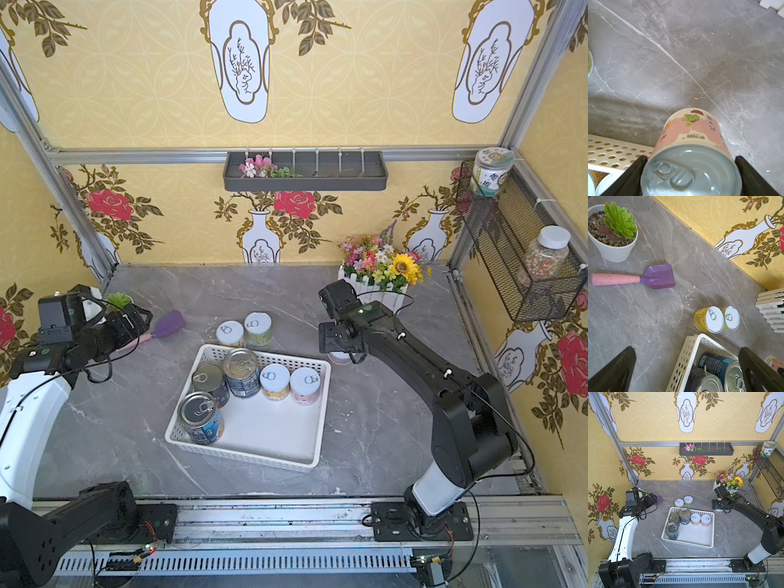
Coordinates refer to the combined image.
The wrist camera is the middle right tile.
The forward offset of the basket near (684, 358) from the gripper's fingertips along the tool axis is 11.6 cm.
